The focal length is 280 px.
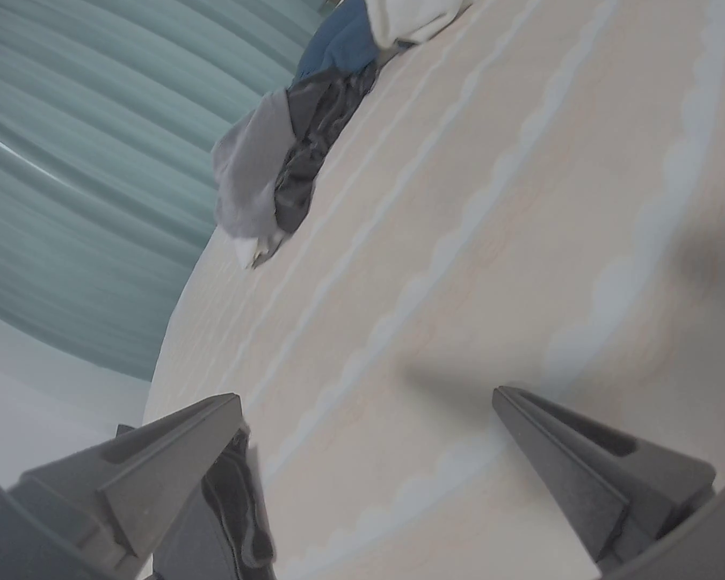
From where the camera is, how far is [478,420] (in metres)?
0.097

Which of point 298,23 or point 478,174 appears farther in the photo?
point 298,23

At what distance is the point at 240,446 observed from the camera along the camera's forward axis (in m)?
0.209

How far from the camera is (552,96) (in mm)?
109

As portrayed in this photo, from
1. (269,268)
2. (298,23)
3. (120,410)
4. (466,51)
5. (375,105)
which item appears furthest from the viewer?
(120,410)

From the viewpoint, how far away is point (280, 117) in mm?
303

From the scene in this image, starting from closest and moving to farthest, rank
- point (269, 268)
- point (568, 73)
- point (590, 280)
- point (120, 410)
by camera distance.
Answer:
point (590, 280) → point (568, 73) → point (269, 268) → point (120, 410)

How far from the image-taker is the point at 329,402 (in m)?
0.165

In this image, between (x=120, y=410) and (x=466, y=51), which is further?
(x=120, y=410)

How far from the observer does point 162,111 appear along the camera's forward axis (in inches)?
41.49

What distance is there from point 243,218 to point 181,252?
1.657 m

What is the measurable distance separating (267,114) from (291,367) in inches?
11.62

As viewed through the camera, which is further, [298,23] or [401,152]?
[298,23]

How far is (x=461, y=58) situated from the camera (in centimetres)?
18.5

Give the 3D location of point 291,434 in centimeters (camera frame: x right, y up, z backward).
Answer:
(-4.9, -10.1, -18.2)

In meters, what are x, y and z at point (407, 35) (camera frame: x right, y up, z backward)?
(0.056, 0.306, -0.253)

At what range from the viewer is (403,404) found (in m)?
0.126

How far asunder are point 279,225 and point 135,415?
2.724 m

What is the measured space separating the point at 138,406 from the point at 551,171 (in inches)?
117.85

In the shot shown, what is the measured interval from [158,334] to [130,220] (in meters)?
0.977

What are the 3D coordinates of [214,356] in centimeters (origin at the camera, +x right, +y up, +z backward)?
(-22.6, -10.5, -39.5)

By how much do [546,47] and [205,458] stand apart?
0.266 meters

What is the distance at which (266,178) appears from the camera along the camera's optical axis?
12.20 inches
